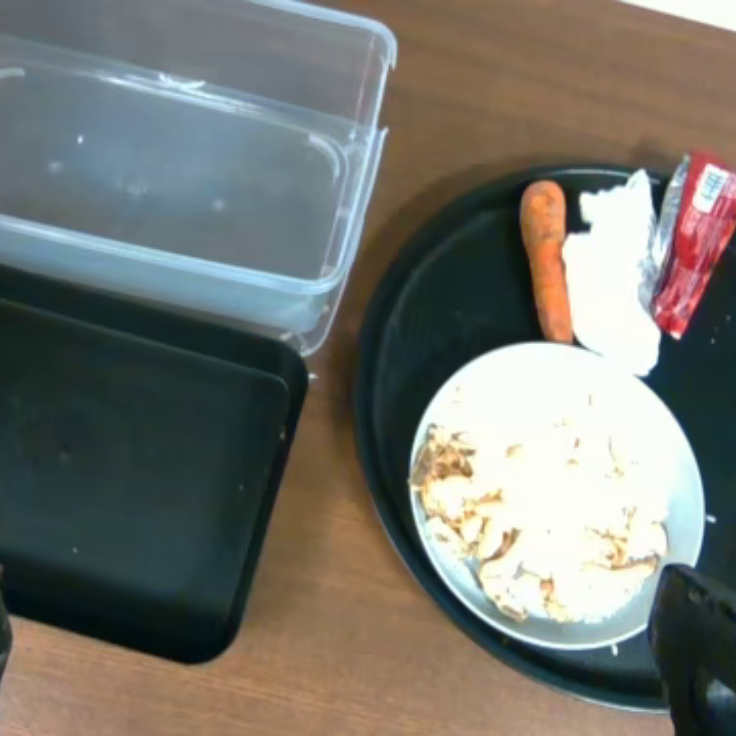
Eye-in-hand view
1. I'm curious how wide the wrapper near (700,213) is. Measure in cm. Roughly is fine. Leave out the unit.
5
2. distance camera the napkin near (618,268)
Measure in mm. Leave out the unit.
464
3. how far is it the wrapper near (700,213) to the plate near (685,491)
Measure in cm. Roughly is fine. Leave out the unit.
20
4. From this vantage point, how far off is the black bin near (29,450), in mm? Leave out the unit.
409
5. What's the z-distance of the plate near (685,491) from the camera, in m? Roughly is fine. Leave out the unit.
0.42
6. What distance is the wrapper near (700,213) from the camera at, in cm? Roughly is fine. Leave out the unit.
47
